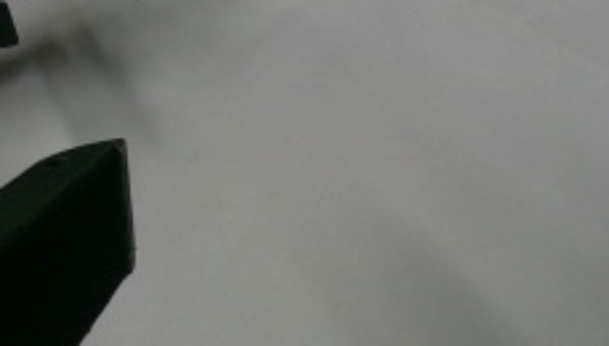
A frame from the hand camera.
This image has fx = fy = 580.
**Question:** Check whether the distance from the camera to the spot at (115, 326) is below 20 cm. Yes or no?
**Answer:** no

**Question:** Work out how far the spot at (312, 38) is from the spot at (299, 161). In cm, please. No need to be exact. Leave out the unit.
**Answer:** 8

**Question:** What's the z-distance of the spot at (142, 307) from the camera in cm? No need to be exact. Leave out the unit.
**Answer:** 25

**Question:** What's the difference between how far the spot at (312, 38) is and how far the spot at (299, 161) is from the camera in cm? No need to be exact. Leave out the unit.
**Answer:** 5

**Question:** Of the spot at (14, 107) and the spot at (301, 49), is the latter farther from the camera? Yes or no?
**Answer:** no

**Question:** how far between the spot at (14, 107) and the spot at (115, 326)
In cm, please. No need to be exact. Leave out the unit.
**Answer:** 19

